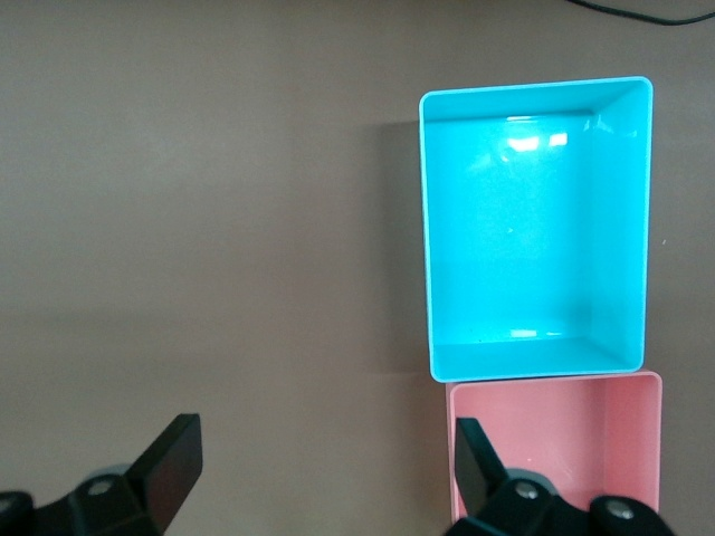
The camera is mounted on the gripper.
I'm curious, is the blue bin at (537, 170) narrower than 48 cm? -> yes
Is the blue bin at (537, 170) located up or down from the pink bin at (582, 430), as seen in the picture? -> up
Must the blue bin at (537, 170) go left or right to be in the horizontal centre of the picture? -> left
